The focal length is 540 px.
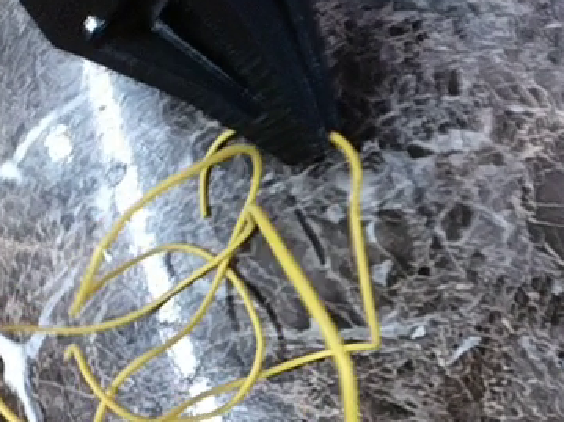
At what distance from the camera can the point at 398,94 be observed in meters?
0.146

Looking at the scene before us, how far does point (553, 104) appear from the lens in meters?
0.136

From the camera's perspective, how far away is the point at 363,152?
0.483 ft

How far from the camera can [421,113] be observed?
5.69 inches

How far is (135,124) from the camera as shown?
0.165m

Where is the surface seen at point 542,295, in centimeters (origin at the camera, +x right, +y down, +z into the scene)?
(7.0, 2.2, 13.2)

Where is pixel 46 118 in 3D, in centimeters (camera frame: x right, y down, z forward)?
(-8.2, -3.3, 17.4)

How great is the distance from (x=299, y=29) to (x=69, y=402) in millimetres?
135

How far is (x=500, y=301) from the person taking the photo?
0.134 meters

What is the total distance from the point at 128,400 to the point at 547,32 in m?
0.169

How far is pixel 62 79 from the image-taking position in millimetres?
174

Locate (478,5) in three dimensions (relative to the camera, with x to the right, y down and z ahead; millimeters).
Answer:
(56, -62, 143)

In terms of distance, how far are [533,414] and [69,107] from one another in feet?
0.569

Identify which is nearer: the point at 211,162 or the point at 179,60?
the point at 179,60

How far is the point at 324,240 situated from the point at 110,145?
7.5cm

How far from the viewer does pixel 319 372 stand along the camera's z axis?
5.67 inches

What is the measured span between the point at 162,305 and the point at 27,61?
10.4cm

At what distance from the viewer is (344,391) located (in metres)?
0.141

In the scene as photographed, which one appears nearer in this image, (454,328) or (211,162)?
(454,328)

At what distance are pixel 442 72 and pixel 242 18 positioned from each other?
66mm
